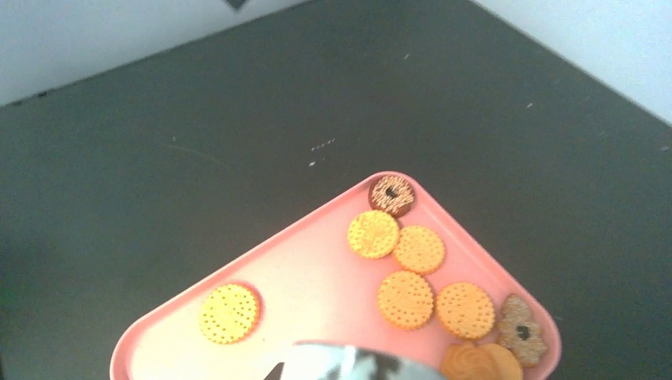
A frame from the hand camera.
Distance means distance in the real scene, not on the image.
Between the spot at pixel column 166, row 64 and the spot at pixel column 319, row 147, the distance is 25.7 centimetres.
Between the spot at pixel column 454, row 310 and the spot at pixel column 522, row 154, the distance is 21.0 centimetres.
Between the spot at pixel column 624, row 100 and the spot at pixel column 75, row 236, the distance is 65.5 centimetres.
Out of the spot at pixel column 454, row 310 and the spot at pixel column 166, row 64, the one further from the camera is the spot at pixel column 166, row 64.
